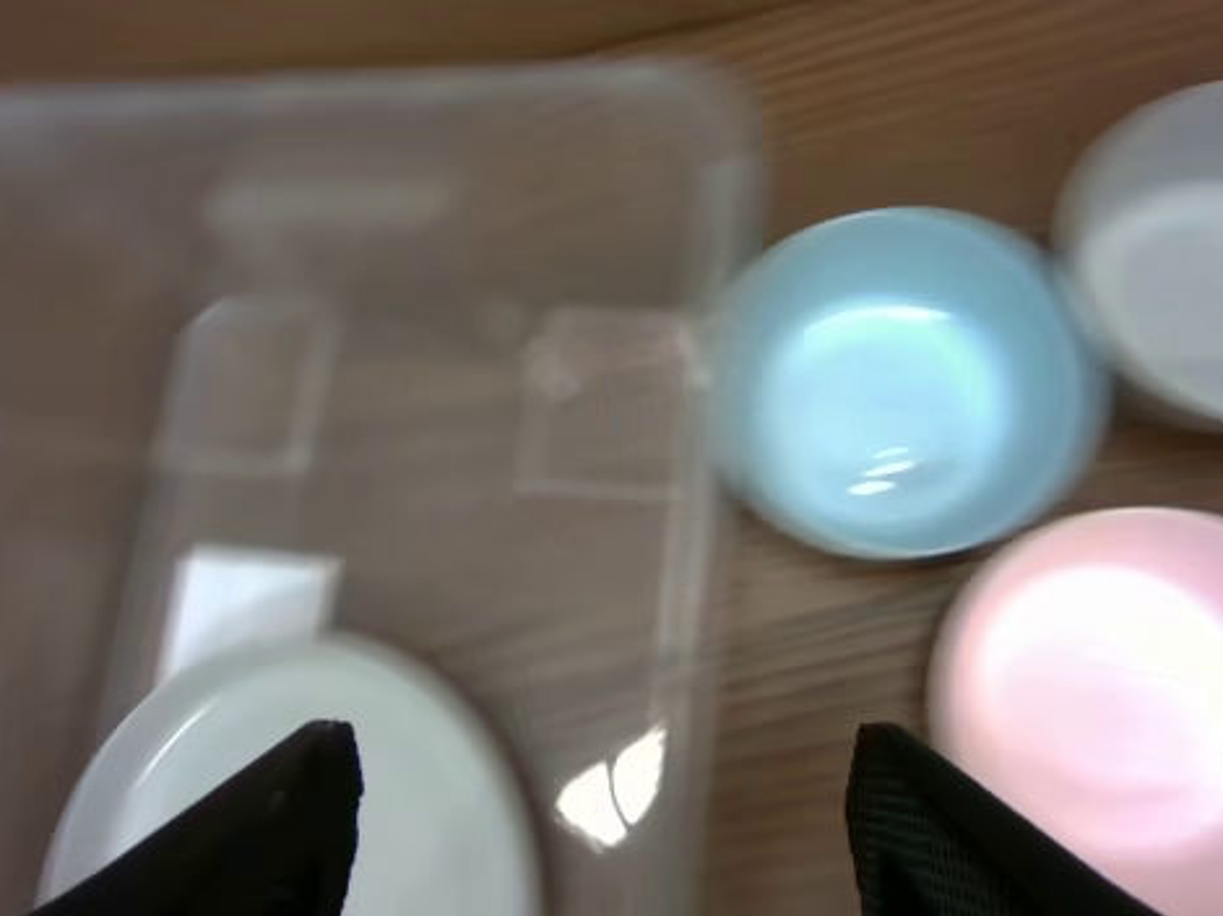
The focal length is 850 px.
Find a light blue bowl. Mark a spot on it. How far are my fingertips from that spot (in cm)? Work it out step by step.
Where the fingertips would meet: pixel (586, 775), depth ≈ 9.5 cm
Light blue bowl: pixel (904, 373), depth ≈ 32.0 cm
Forward = object depth - fingertip depth = 32.0 - 9.5 = 22.5 cm
Right of the fingertips ≈ 12.0 cm
Down from the fingertips ≈ -7.0 cm
Distance = √(forward² + right² + down²) = √(22.5² + 12.0² + (-7.0)²) = 26.4 cm
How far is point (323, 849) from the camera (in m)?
0.086
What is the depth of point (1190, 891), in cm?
25.5
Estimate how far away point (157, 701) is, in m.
0.350
